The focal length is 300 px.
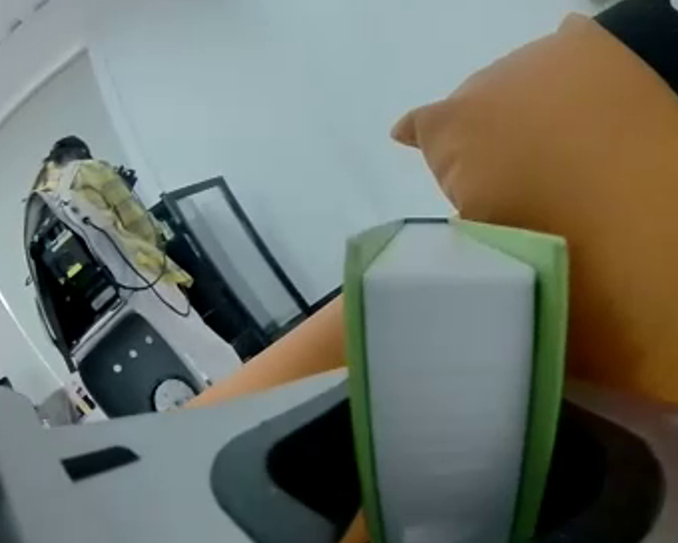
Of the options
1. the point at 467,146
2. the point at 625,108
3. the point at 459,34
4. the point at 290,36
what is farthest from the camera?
the point at 290,36

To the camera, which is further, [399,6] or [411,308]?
[399,6]

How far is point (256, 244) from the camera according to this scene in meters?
1.831

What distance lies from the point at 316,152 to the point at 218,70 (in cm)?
79.7

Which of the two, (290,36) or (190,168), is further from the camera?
(190,168)

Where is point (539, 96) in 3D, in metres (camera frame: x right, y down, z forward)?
(0.105, -0.096, 0.121)

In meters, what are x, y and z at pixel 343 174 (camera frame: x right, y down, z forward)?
(0.012, -0.525, 1.617)

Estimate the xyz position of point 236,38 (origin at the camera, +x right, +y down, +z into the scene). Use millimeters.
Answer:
(-712, -1339, 1546)

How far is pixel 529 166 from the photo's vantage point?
11.7cm

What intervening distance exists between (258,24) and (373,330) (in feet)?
6.703

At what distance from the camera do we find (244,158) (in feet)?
5.725

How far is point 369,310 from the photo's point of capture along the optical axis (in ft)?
0.208

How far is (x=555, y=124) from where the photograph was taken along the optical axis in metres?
0.113

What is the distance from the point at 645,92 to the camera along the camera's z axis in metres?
0.080

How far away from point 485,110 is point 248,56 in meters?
1.953

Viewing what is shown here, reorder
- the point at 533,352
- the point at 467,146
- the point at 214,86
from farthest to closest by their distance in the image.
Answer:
1. the point at 214,86
2. the point at 467,146
3. the point at 533,352

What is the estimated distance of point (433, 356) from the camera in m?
0.062

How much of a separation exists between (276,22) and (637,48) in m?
1.855

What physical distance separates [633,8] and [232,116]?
1.934 meters

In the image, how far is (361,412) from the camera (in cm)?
7.1

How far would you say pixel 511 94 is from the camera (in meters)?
0.133

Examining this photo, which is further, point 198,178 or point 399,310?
point 198,178

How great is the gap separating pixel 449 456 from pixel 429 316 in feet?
0.128
